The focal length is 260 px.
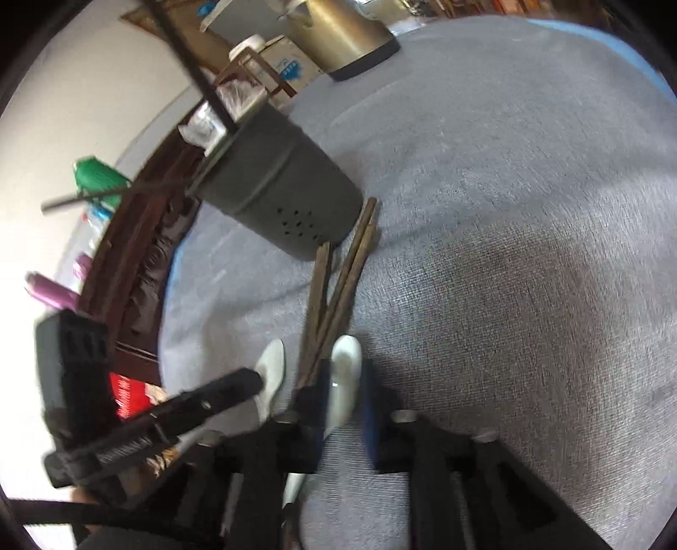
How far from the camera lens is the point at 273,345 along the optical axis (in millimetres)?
177

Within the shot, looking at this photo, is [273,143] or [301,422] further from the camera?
[273,143]

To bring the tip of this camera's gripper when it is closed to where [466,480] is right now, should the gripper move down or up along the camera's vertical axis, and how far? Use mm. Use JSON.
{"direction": "down", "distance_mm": 21}

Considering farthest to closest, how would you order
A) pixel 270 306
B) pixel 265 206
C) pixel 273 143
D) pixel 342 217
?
pixel 270 306
pixel 342 217
pixel 265 206
pixel 273 143

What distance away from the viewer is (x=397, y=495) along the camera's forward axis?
0.093 meters

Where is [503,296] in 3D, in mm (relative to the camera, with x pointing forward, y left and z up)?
(100, -72, 1)

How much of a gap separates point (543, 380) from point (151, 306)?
25.11 inches

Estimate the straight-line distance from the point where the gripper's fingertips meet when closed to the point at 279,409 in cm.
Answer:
6.1

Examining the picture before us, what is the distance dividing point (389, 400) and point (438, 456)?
0.033 m

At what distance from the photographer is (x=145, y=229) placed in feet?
1.474

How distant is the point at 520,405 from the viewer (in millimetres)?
80

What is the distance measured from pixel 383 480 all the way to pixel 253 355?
134mm

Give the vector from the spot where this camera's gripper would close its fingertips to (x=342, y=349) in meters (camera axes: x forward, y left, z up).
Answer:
(0.004, 0.001, 0.010)

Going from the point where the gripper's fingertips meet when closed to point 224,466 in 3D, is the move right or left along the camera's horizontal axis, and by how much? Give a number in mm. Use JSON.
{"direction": "left", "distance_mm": 40}

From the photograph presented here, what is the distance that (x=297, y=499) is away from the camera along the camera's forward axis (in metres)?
0.122

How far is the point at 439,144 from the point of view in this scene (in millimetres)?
155

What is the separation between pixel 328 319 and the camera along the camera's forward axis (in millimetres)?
150

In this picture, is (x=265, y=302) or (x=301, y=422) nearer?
(x=301, y=422)

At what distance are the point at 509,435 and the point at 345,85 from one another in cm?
48.8

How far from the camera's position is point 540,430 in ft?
0.228

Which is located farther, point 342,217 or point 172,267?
point 172,267

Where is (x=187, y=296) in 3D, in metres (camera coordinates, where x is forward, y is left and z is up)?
(0.351, 0.238, 0.002)

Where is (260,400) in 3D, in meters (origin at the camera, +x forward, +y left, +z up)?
(0.165, 0.057, -0.071)

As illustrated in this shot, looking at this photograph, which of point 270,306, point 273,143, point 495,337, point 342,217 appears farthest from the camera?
point 270,306

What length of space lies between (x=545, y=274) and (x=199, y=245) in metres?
0.477

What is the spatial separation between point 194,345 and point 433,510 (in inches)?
12.05

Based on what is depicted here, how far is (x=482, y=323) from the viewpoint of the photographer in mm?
103
